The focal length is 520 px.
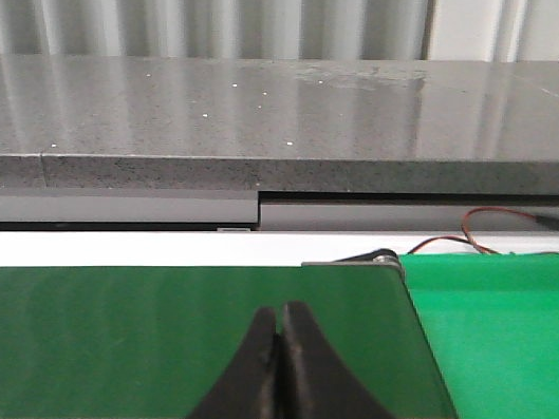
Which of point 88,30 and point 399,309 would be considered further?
point 88,30

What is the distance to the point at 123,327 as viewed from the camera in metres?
0.333

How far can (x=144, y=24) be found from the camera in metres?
1.019

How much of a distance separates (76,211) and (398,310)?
1.268 feet

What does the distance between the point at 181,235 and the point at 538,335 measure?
0.362 metres

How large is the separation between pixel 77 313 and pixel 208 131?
32.1 cm

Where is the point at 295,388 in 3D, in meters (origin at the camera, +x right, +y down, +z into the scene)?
(0.002, 0.028, 0.081)

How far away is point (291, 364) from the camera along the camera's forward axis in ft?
0.286

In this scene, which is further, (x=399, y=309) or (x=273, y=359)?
(x=399, y=309)

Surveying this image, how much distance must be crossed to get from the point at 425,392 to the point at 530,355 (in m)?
0.166

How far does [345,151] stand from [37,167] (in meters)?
0.322

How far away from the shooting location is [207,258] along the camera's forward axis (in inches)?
21.35

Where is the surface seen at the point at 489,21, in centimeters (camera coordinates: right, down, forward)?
(40.3, -36.1, 100.6)

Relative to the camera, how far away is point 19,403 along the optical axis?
27.7 centimetres

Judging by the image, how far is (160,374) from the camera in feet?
0.972

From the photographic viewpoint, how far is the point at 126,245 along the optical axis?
1.848 feet

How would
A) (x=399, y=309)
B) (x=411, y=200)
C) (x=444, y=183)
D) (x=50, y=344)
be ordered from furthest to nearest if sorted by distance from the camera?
(x=411, y=200)
(x=444, y=183)
(x=399, y=309)
(x=50, y=344)

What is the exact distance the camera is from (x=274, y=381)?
8.3cm

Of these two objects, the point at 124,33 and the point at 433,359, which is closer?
the point at 433,359

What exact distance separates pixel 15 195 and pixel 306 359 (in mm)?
555

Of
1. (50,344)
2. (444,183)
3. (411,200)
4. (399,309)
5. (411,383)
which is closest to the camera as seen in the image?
(411,383)

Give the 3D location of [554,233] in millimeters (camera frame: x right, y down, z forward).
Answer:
(306, 27, 588)

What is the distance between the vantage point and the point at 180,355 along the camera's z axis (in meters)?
0.311
